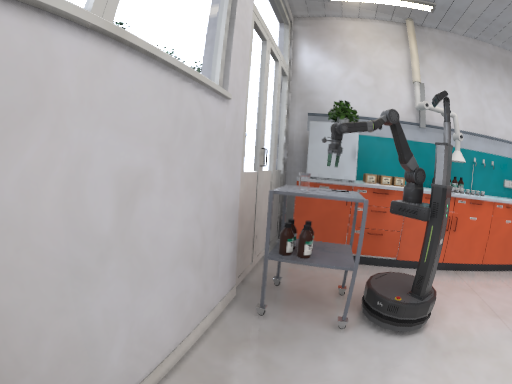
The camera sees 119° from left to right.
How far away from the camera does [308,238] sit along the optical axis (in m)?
1.49

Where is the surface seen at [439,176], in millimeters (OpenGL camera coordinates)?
(1115, 94, -1213)

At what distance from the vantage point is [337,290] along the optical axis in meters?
1.94

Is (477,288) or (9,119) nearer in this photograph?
(9,119)

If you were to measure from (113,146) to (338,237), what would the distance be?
233.8 cm

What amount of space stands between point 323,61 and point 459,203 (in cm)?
250.1

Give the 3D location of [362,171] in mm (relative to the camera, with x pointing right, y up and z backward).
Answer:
(1383, 266, -3002)

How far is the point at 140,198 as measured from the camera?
0.80 metres

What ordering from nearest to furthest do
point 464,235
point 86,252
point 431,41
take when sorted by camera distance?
1. point 86,252
2. point 464,235
3. point 431,41

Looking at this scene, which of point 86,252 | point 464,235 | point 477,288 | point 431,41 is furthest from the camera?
point 431,41

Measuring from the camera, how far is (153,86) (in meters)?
0.78

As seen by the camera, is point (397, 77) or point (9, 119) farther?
point (397, 77)

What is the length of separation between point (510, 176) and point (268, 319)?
389.5 centimetres

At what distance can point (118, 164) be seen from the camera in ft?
2.24

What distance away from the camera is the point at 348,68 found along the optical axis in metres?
2.91

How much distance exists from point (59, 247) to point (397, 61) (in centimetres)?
382.1

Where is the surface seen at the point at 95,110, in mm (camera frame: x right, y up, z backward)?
(-449, 228, -565)

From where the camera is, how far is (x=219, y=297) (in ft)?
5.04

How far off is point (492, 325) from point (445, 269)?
1.20 metres

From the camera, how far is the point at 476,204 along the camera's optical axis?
1.96m

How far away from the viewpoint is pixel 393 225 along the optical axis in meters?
2.30

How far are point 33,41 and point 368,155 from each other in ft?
10.79

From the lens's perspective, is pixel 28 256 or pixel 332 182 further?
pixel 332 182
